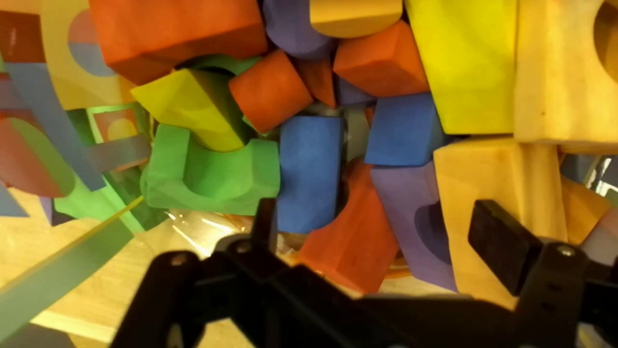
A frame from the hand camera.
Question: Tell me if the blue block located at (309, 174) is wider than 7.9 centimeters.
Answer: No.

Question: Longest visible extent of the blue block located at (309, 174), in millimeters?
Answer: close to 67 millimeters

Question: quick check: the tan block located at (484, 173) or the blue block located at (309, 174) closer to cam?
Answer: Going with the tan block.

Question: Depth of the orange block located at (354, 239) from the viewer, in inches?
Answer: Close to 7.6 inches.

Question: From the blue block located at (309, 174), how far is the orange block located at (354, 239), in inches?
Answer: It's about 1.7 inches.

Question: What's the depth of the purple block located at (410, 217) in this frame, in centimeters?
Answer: Depth: 18.8 centimeters.

